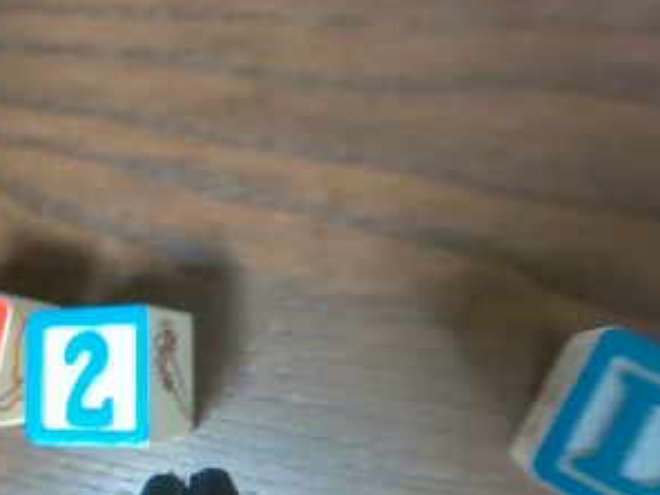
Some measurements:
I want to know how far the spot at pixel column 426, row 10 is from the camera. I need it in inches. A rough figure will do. 7 in
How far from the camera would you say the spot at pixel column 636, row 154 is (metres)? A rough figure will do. 0.17 m
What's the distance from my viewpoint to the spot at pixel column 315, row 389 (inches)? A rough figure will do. 7 in
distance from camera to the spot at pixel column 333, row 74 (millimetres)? 183 mm
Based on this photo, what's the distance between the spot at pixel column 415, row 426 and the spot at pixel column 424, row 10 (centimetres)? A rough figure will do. 10 cm
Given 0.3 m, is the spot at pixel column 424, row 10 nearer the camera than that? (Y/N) Y
